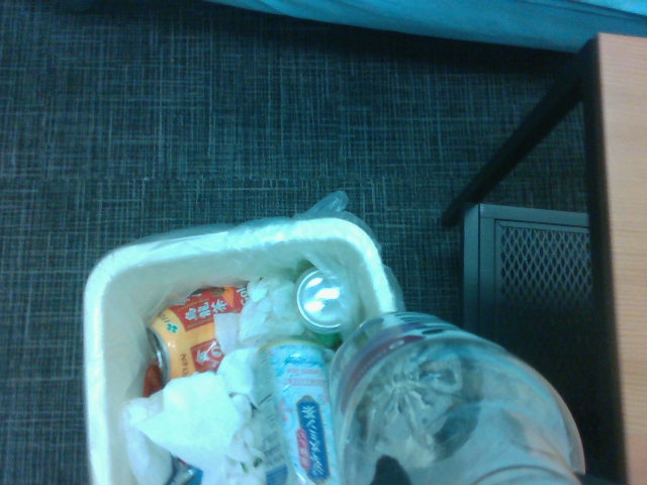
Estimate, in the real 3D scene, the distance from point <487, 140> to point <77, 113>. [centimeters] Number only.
55.3
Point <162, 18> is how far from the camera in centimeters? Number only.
85.7
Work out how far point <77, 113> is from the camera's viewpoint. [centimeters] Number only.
82.1
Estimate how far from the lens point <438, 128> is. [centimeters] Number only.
84.4
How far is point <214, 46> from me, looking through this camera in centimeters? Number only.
85.3
